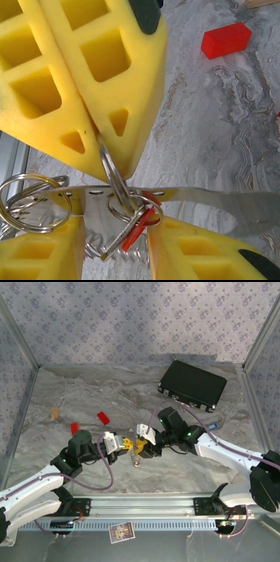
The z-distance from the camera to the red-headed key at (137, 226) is 3 inches.
